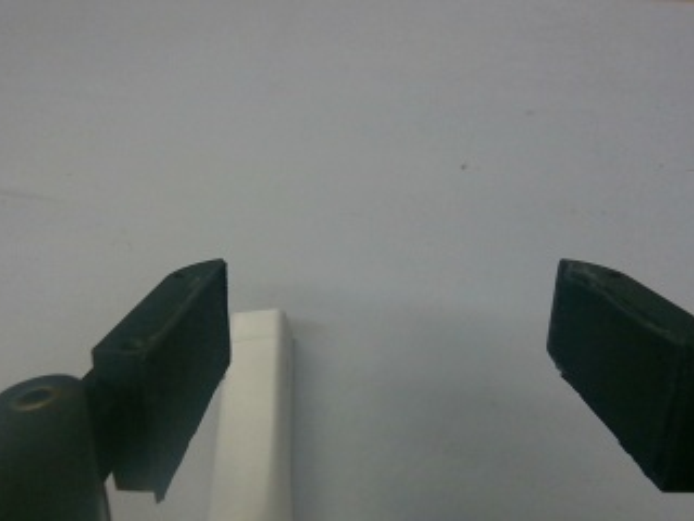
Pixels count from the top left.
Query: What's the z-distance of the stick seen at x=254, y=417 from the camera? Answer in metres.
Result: 0.143 m or so.
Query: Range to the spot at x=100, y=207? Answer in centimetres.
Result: About 23.6 cm from the camera.
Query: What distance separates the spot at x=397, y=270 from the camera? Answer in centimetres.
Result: It's about 19.3 cm away.
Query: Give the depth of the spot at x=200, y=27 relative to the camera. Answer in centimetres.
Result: It's 34.1 cm away.
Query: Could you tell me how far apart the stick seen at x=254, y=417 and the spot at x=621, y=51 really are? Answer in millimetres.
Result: Roughly 276 mm.
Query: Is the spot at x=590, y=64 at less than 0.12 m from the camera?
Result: no
